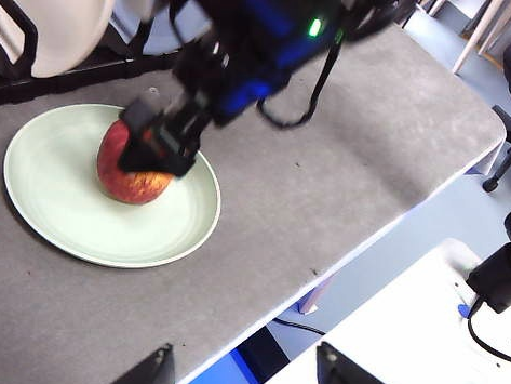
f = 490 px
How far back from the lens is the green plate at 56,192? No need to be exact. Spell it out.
eighteen inches
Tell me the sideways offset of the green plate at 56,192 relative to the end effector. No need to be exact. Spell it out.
left: seven inches
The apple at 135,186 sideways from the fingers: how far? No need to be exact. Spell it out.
left: four inches
